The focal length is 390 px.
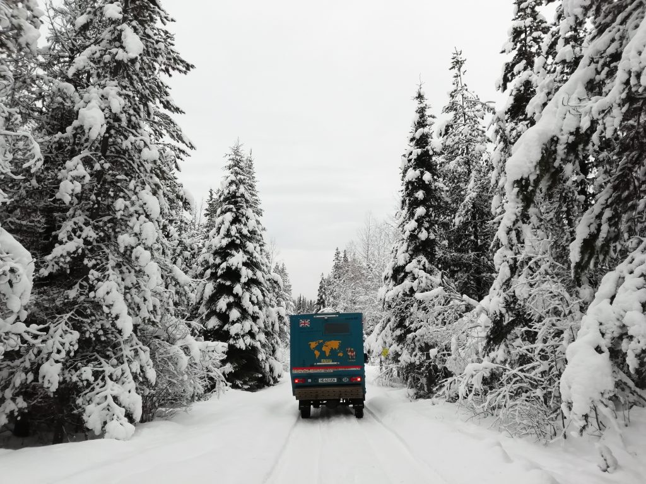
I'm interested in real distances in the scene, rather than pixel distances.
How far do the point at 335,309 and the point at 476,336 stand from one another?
39301 mm

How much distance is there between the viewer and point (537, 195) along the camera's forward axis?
23.5 ft

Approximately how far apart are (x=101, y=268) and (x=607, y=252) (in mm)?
9405

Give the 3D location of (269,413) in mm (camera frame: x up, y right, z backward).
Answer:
(-5400, -1681, -12383)

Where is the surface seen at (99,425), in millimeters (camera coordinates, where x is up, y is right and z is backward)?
(-3559, -4316, -7602)

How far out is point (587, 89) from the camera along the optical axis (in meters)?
5.06

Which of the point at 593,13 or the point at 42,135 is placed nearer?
the point at 593,13

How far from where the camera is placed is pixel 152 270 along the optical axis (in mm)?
8594

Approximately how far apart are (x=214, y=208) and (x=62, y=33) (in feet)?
54.1

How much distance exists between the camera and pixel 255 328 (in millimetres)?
19141

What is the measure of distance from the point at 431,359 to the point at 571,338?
6.74m

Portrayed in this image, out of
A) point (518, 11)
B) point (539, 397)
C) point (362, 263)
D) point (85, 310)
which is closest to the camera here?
point (539, 397)

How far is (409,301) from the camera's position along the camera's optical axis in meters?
13.5

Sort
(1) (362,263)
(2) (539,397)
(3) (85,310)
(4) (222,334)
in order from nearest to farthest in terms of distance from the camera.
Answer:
(2) (539,397), (3) (85,310), (4) (222,334), (1) (362,263)

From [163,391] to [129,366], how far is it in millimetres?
2065

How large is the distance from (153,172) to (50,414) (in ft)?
19.7

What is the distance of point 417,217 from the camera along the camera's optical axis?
1500cm

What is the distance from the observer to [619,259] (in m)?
5.79

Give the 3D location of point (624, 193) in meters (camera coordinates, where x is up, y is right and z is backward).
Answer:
(0.61, 3.83, -5.00)

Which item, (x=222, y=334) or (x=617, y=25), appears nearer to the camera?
(x=617, y=25)

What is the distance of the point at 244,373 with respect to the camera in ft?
63.6

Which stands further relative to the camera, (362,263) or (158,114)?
(362,263)

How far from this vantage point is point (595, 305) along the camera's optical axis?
14.5ft
